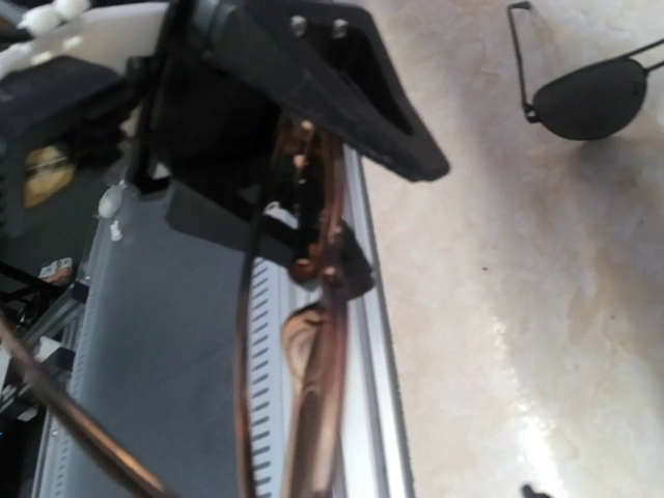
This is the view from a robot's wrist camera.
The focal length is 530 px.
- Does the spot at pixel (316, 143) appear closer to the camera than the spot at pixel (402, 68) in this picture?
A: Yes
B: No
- A
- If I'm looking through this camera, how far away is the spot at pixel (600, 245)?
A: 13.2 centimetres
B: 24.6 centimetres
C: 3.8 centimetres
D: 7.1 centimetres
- B
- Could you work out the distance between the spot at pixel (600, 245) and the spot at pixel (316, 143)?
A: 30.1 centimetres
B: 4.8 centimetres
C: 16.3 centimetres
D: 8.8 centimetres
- C
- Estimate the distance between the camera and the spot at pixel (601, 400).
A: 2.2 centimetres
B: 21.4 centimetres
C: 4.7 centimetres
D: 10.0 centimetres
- B
